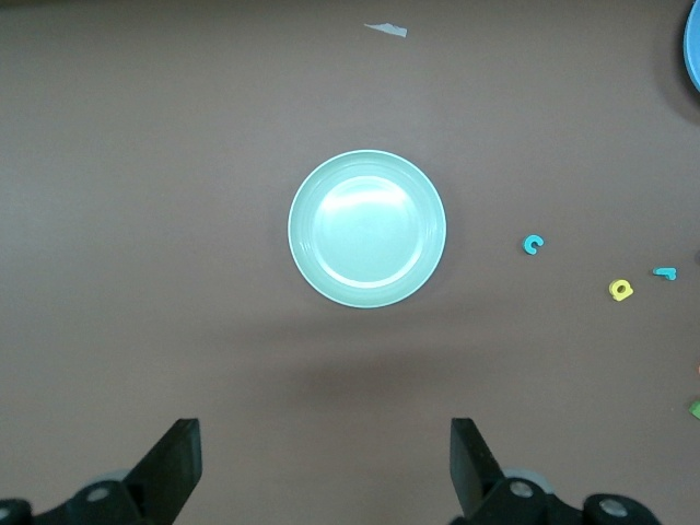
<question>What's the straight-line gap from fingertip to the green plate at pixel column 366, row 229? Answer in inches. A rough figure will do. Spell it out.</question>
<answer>Sixteen inches.</answer>
